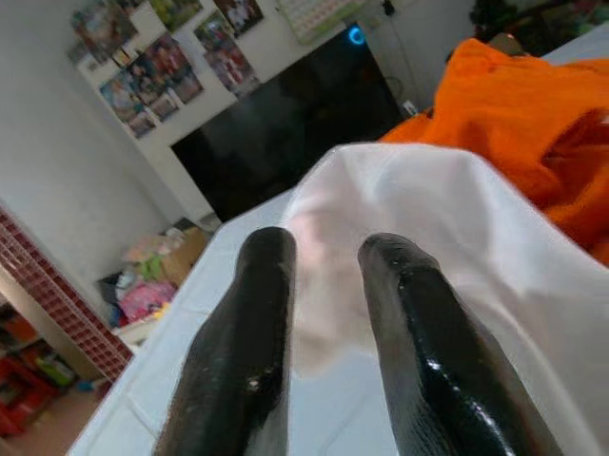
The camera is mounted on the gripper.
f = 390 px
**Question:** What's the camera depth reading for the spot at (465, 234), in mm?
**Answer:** 118 mm

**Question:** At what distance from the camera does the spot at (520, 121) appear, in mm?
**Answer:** 140 mm

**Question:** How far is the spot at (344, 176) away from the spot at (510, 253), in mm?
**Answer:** 55 mm

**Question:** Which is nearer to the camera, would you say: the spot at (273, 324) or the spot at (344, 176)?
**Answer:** the spot at (273, 324)

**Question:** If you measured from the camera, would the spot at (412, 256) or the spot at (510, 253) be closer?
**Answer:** the spot at (412, 256)

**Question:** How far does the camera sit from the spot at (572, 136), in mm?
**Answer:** 138 mm

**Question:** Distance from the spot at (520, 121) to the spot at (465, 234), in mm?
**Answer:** 55 mm

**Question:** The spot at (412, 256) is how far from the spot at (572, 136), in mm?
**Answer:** 100 mm

